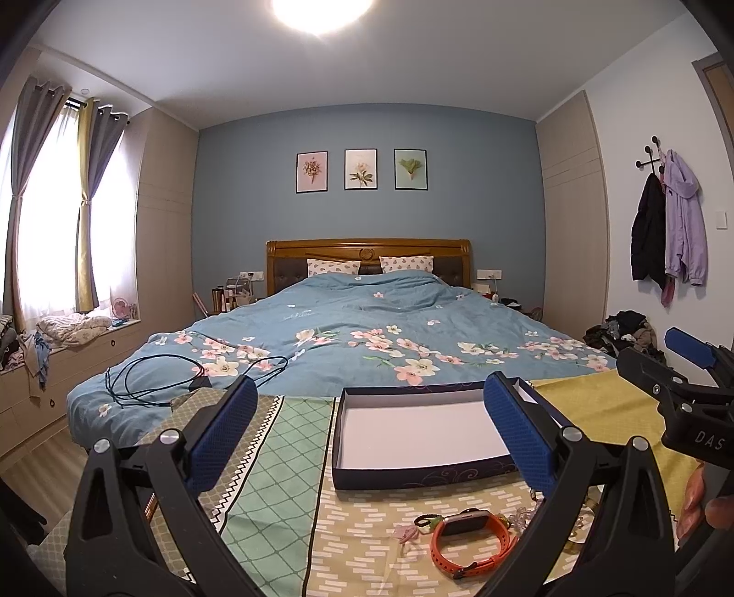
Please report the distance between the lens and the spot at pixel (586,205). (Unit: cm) About 172 cm
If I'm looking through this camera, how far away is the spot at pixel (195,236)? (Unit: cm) About 251 cm
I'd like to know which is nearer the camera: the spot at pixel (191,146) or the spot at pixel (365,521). The spot at pixel (365,521)
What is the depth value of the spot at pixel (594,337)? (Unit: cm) About 140 cm
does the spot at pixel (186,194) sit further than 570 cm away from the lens No
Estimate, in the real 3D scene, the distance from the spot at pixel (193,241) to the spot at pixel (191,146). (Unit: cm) About 106 cm
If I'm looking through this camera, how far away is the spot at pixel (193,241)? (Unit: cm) About 252 cm
